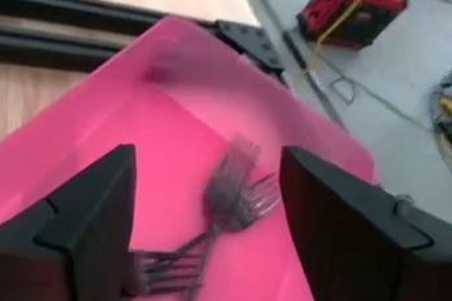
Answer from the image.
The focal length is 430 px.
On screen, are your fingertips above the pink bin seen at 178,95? no
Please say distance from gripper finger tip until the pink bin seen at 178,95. 244 mm
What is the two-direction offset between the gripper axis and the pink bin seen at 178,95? 4 mm left and 71 mm down
